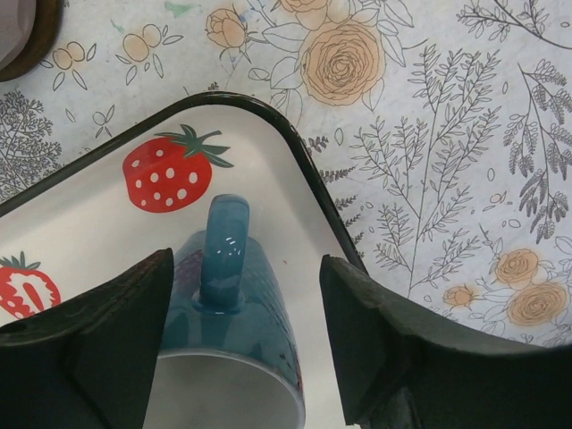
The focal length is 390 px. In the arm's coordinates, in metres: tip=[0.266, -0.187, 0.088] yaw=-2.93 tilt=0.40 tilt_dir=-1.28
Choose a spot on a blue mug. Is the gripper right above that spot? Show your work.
Blue mug: pixel (232, 335)
Spot straight below the gripper: (256, 191)
Gap right in the image: about -0.005 m
Gap up in the image: about -0.013 m
Image right, in the arm's axes = (cos(yaw), sin(yaw)) = (cos(-2.93), sin(-2.93)) = (-0.978, -0.210)
Image up, in the arm's axes = (-sin(yaw), cos(yaw)) = (0.210, -0.978)
Move = gap right * image right + gap up * image up = -0.005 * (-0.978, -0.210) + (-0.013) * (0.210, -0.978) = (0.002, 0.014) m
Target = tip + move = (0.266, -0.187) + (0.002, 0.014) = (0.268, -0.173) m
Length of the move = sqrt(0.002^2 + 0.014^2) = 0.014 m
Lined up (within 0.02 m)? 0.014 < 0.02, so yes
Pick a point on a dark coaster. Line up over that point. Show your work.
Dark coaster: pixel (43, 40)
Spot straight below the gripper: (256, 191)
Gap right in the image: about -0.099 m
Gap up in the image: about 0.078 m
Image right, in the arm's axes = (cos(yaw), sin(yaw)) = (cos(-2.93), sin(-2.93)) = (-0.978, -0.210)
Image up, in the arm's axes = (-sin(yaw), cos(yaw)) = (0.210, -0.978)
Move = gap right * image right + gap up * image up = -0.099 * (-0.978, -0.210) + 0.078 * (0.210, -0.978) = (0.113, -0.055) m
Target = tip + move = (0.266, -0.187) + (0.113, -0.055) = (0.379, -0.242) m
Length of the move = sqrt(0.113^2 + (-0.055)^2) = 0.126 m
Lined up before the move (within 0.02 m)? 0.126 >= 0.02, so no
